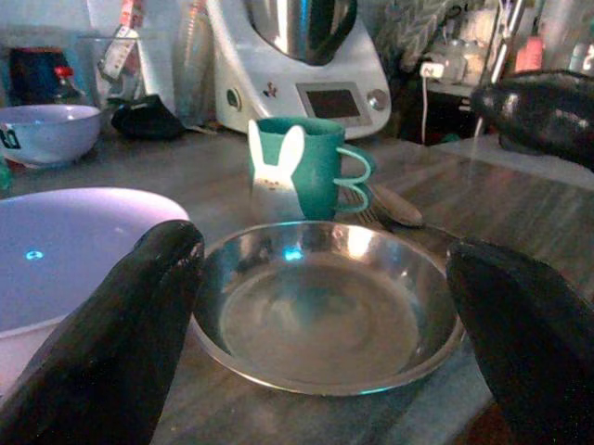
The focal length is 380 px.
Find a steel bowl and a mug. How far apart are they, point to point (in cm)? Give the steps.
Steel bowl: at (312, 308), depth ≈ 24.0 cm
Mug: at (295, 152), depth ≈ 28.4 cm
Difference in the image plane ≈ 10.8 cm
Depth difference = 28.4 − 24.0 = 4.4 cm
Distance = √(difference in the image plane² + depth difference²) = √(10.8² + 4.4²) = 11.7 cm
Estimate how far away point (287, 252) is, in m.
0.278
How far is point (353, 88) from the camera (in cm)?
63.9
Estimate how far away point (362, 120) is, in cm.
62.3
